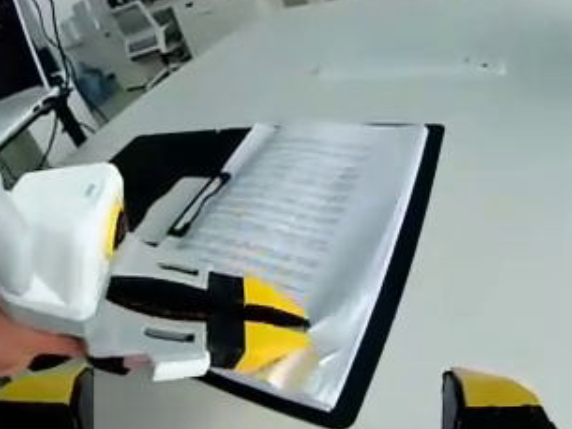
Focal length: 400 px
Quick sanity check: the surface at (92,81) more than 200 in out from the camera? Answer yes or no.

No

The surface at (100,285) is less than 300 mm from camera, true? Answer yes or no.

Yes

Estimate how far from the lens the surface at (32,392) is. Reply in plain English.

The range from the camera to the surface at (32,392) is 6.8 cm.

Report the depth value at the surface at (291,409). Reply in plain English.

The estimated depth of the surface at (291,409) from the camera is 21.4 cm.

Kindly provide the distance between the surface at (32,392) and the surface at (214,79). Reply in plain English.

Between the surface at (32,392) and the surface at (214,79), the distance is 74.1 cm.

